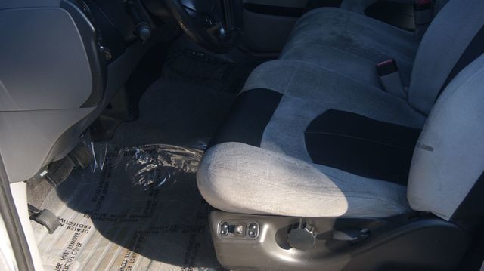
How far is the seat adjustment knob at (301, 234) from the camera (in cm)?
133.9
